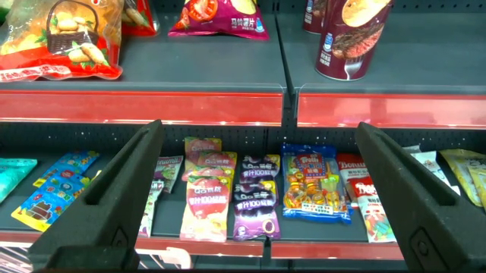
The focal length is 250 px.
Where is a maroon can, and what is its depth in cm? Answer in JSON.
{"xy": [355, 19], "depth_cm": 27.0}
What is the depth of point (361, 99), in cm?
29.5
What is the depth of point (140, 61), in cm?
35.7
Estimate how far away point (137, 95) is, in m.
0.309
